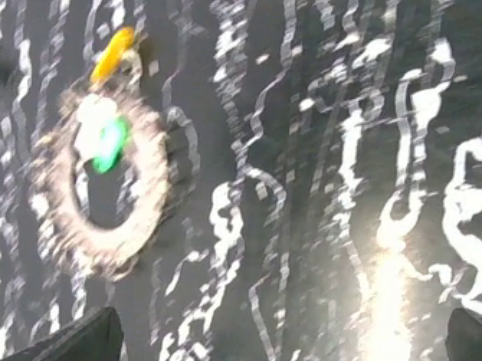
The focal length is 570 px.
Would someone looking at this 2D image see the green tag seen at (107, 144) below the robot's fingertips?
no
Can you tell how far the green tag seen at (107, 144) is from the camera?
461 millimetres
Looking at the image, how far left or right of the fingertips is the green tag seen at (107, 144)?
146 millimetres to the left
